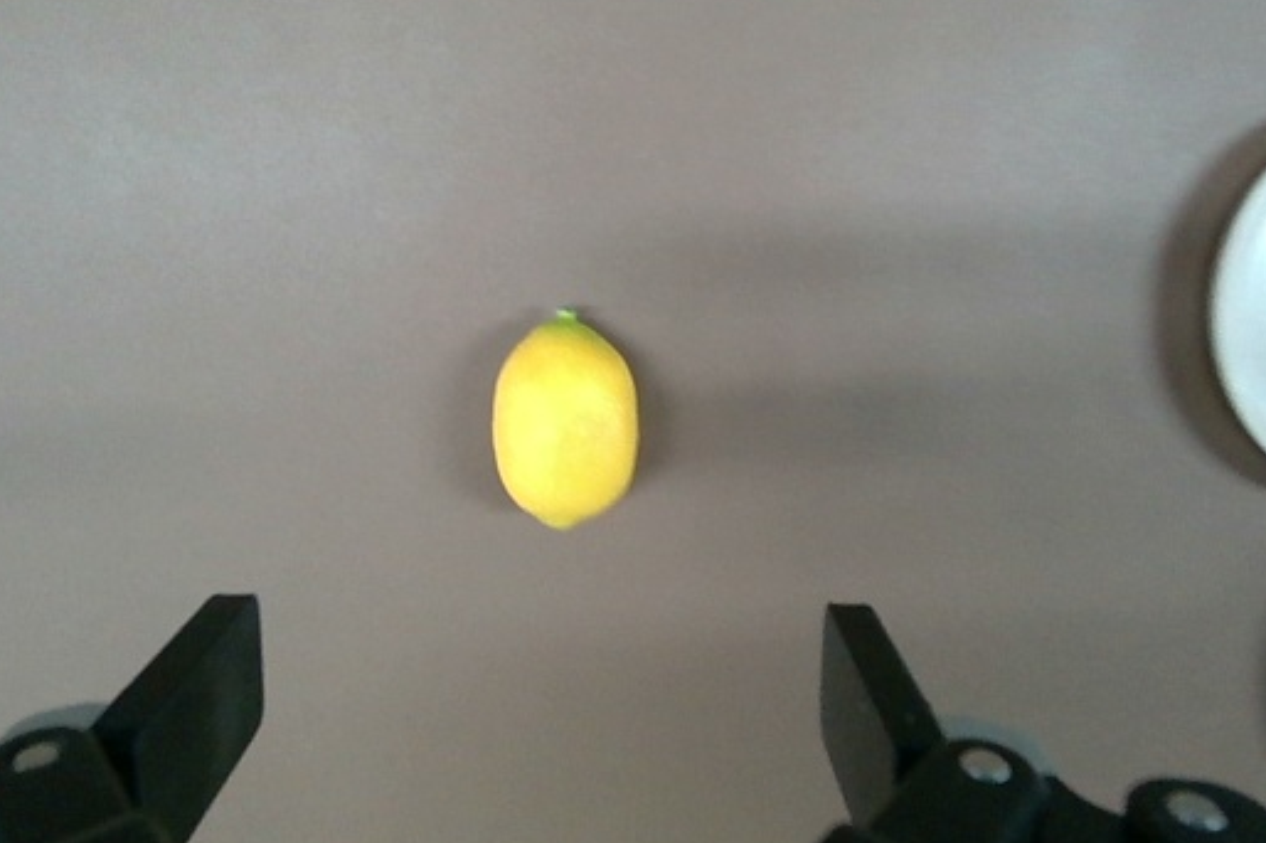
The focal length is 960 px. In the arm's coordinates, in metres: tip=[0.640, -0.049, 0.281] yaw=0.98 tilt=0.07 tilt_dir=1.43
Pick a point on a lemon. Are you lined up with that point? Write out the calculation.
Lemon: pixel (565, 407)
Spot straight below the gripper: (543, 410)
Error right in the image: about 0.009 m
Error up in the image: about 0.001 m
Image right, in the arm's axes = (cos(yaw), sin(yaw)) = (cos(0.98), sin(0.98)) = (0.557, 0.830)
Image up, in the arm's axes = (-sin(yaw), cos(yaw)) = (-0.830, 0.557)
Move = error right * image right + error up * image up = 0.009 * (0.557, 0.830) + 0.001 * (-0.830, 0.557) = (0.004, 0.008) m
Target = tip + move = (0.640, -0.049) + (0.004, 0.008) = (0.644, -0.041) m
Length of the move = sqrt(0.004^2 + 0.008^2) = 0.009 m
Lined up (within 0.02 m)? 0.009 < 0.02, so yes
